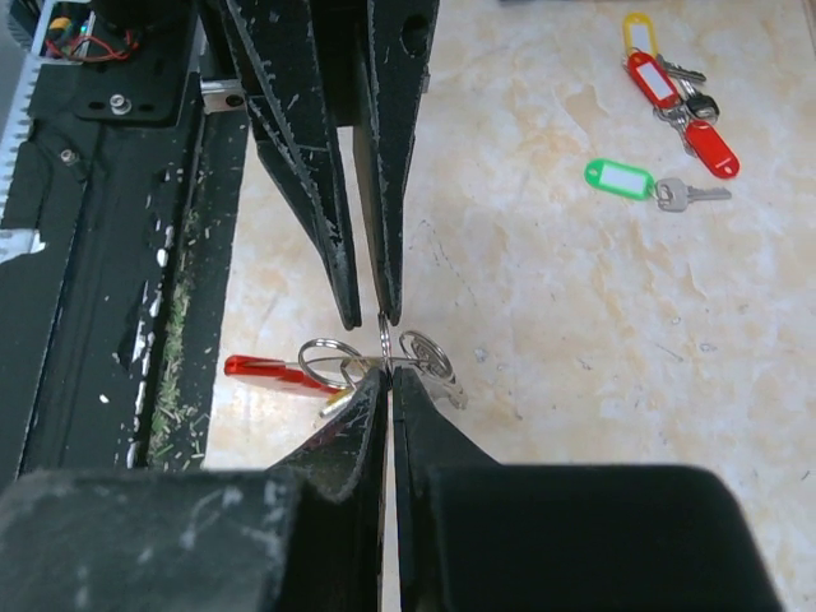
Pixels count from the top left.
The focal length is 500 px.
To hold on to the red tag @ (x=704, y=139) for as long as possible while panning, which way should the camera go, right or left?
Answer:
right
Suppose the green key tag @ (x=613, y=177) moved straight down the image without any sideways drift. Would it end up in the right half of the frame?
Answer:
yes
